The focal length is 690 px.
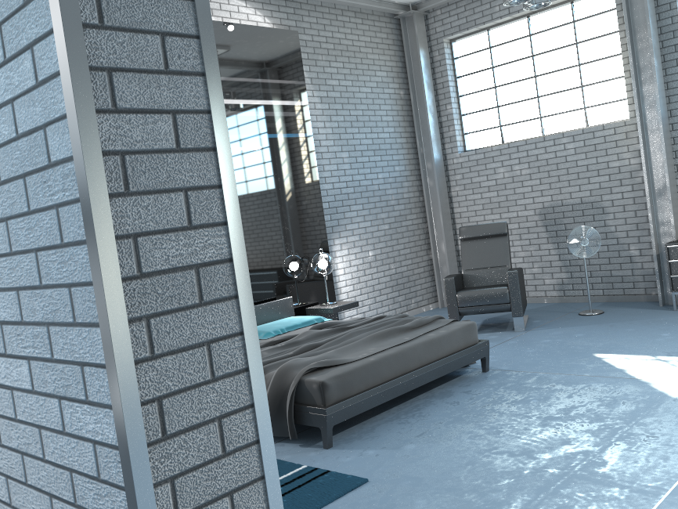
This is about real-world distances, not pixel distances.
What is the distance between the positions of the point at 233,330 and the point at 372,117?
7622mm

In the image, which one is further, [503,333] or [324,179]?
[324,179]

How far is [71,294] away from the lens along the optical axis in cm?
123

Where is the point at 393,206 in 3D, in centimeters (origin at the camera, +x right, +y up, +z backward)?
(69, 62, -889)

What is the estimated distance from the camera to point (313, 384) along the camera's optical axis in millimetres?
4390

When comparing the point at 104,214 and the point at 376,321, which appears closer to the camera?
the point at 104,214

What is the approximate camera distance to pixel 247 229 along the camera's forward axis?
6938 mm

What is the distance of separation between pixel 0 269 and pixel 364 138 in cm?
734

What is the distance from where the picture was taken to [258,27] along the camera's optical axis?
7216mm

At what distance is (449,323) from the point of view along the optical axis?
5.71 meters

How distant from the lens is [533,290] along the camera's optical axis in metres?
8.69

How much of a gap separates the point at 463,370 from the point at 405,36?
5070 millimetres

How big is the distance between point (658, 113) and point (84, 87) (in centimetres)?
713

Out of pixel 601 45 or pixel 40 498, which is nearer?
pixel 40 498

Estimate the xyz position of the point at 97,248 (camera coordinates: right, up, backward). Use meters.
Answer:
(-0.40, 0.01, -1.13)

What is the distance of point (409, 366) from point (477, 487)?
5.08 feet

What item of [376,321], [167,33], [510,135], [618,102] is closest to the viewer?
[167,33]

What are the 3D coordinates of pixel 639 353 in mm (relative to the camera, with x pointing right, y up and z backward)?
(2385, -786, -5609)

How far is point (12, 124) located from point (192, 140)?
1.16ft

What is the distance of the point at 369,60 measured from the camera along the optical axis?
8.73 m

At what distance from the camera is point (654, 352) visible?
18.3ft

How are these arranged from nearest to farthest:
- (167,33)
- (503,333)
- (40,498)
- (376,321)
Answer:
(167,33), (40,498), (376,321), (503,333)

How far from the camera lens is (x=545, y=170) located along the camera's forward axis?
8.37m
